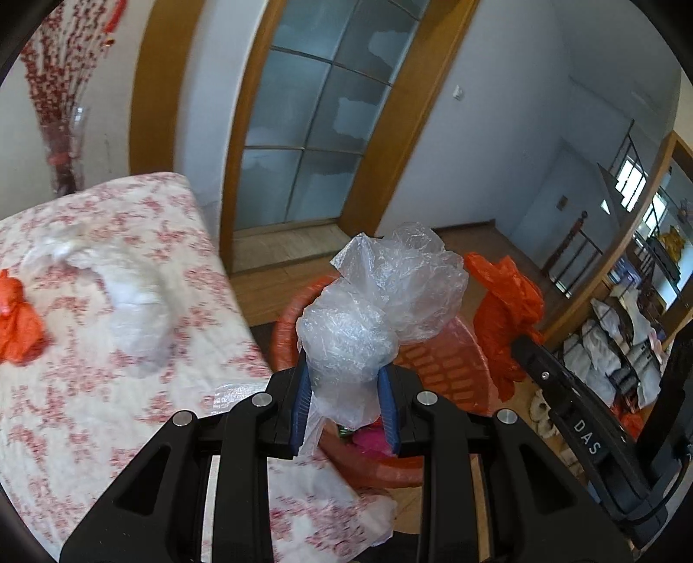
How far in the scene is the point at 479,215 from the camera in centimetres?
289.0

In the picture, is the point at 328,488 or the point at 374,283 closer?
the point at 374,283

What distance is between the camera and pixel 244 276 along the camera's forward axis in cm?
131.4

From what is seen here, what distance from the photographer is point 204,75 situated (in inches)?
21.51

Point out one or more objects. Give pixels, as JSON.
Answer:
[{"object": "crumpled clear plastic bag", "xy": [377, 312]}]

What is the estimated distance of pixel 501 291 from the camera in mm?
135

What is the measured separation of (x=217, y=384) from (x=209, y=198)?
912 mm

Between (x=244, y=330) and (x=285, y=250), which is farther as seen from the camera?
(x=285, y=250)

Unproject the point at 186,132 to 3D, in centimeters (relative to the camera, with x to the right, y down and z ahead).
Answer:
(-52.0, -48.6, 65.7)

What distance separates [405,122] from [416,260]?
5.010ft

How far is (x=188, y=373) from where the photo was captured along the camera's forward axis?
18.5cm

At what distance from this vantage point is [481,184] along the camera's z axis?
2333 mm

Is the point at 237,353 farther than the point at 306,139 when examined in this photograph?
No

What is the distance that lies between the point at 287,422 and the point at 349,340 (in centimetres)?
3.8

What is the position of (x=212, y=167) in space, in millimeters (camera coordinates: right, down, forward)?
(-479, -411, 814)

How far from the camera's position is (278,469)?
0.515 ft

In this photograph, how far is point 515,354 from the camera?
0.15 m

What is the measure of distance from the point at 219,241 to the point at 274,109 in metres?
0.68
